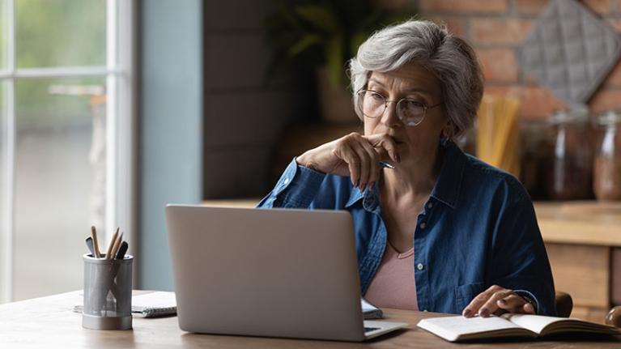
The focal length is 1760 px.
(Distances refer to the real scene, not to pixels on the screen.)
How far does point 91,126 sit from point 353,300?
134 inches

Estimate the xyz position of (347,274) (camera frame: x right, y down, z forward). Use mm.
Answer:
(63, 168, 2980)

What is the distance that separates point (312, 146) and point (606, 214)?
1.37 meters

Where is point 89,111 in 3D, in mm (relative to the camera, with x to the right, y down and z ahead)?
(-781, -223, 6231)

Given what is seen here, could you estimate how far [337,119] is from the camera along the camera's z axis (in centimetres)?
672

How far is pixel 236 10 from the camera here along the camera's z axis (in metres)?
6.37

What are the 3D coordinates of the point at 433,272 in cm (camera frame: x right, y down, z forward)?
(27, 22, 391)

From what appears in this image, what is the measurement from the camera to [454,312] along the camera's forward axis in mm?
3880

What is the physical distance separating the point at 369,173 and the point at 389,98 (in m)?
0.25

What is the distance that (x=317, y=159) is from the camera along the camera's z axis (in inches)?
155

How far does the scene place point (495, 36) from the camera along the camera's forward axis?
6.50 m

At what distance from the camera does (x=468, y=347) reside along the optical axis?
2.99m

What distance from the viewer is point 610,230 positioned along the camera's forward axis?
5.19 meters

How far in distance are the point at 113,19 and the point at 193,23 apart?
319mm

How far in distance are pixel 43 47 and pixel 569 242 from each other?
187 centimetres

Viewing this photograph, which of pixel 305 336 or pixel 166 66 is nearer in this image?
pixel 305 336

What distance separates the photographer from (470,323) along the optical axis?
10.5 feet

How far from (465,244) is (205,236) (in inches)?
39.4

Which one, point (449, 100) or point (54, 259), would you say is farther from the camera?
point (54, 259)

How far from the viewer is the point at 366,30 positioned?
6.51 meters

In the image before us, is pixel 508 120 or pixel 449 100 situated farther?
pixel 508 120

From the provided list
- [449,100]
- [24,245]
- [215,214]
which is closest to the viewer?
[215,214]

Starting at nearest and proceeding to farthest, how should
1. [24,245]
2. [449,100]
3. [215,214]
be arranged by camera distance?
[215,214] < [449,100] < [24,245]
